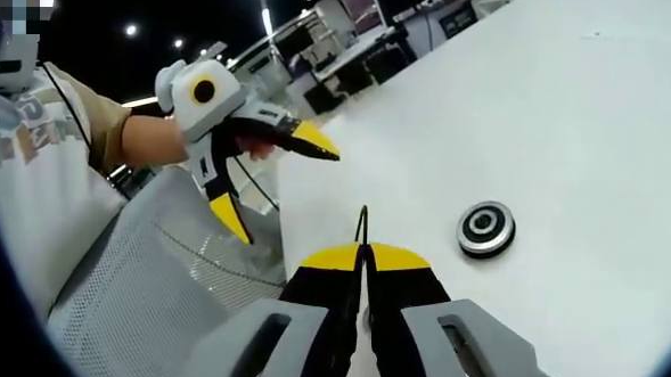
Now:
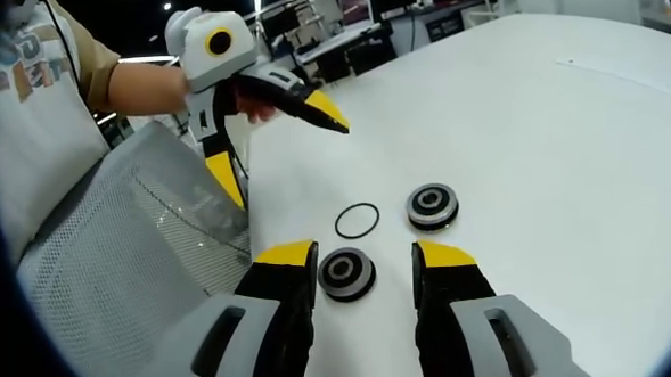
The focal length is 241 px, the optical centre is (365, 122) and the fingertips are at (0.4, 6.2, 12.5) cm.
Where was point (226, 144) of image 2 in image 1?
[226, 185]
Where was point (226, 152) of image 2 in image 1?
[227, 193]
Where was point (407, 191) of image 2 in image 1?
[455, 215]
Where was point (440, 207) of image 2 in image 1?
[495, 232]
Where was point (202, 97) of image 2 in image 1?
[200, 144]
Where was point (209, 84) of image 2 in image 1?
[204, 132]
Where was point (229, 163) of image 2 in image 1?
[231, 204]
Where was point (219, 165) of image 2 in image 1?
[222, 208]
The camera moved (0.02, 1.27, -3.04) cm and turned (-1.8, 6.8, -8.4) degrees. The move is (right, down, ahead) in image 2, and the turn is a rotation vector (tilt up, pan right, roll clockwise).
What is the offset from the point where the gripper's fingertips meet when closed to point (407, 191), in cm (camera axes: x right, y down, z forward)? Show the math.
Match in image 1: (455, 215)
Lens distortion: too large to triangulate
Estimated depth ≈ 22.6 cm
Right of the camera ≈ 4.1 cm
Down from the camera ≈ 6.7 cm
From the fingertips = (right, down, depth) - fingertips = (4.1, 6.7, 22.6) - (0.4, 6.2, 12.5) = (3.7, 0.5, 10.1) cm
Between the fingers? no
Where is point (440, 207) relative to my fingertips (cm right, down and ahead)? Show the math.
Match in image 1: (495, 232)
Lens distortion: too large to triangulate
Estimated depth ≈ 17.2 cm
Right of the camera ≈ 5.8 cm
Down from the camera ≈ 6.6 cm
From the fingertips = (right, down, depth) - fingertips = (5.8, 6.6, 17.2) - (0.4, 6.2, 12.5) = (5.4, 0.4, 4.7) cm
Between the fingers? no
